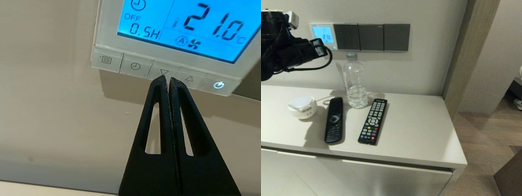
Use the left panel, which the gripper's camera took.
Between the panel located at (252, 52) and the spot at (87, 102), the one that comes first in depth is the panel located at (252, 52).
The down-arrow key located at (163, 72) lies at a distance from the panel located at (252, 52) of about 0.049 meters.
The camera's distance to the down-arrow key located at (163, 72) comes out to 0.133 meters.
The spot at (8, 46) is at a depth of 0.151 meters.
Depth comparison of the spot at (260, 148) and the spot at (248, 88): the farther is the spot at (260, 148).
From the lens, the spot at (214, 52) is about 0.120 meters away.
